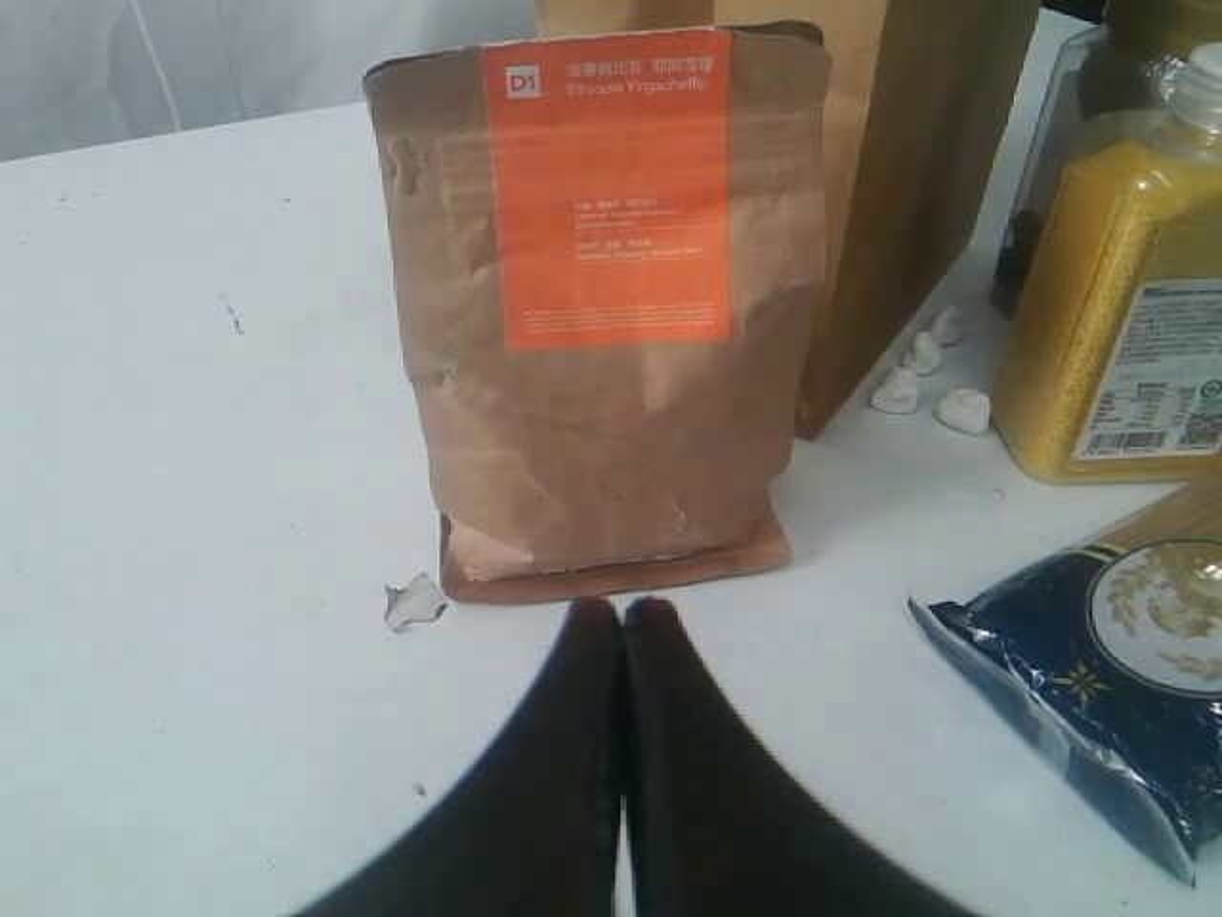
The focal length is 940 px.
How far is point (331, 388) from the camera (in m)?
0.421
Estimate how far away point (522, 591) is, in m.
0.322
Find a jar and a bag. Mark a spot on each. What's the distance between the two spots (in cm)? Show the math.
Jar: at (1121, 65), depth: about 37.7 cm
Bag: at (604, 201), depth: about 26.7 cm
Gap across the image: about 22.0 cm
Depth gap = 37.7 - 26.7 = 11.0 cm
Distance = sqrt(gap across the image^2 + depth gap^2) = sqrt(22.0^2 + 11.0^2) = 24.6 cm
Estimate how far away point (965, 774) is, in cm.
27.5
